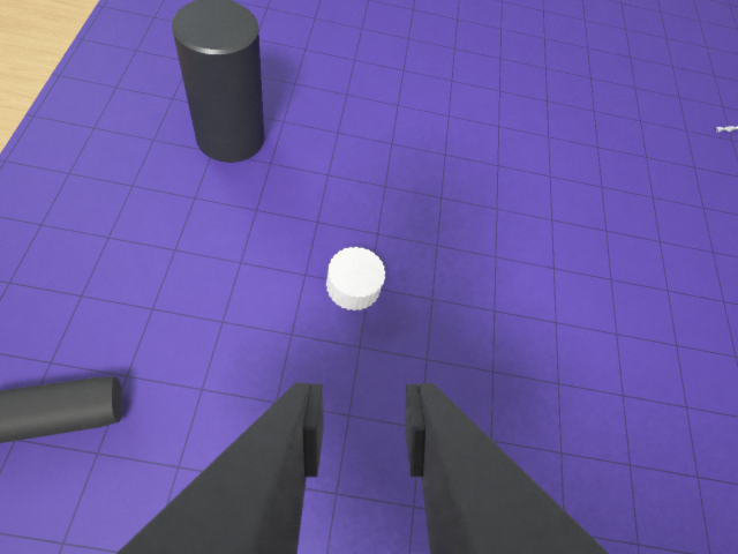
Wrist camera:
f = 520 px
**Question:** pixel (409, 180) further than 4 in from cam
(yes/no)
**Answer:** Yes

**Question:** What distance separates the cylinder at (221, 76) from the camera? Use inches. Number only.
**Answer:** 7.5

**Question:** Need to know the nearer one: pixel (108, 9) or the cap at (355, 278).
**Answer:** cap at (355, 278)

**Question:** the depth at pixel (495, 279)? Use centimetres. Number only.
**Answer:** 22.2

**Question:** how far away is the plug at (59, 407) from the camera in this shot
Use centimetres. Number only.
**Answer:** 16.2

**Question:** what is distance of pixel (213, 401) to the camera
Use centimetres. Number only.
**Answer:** 18.2

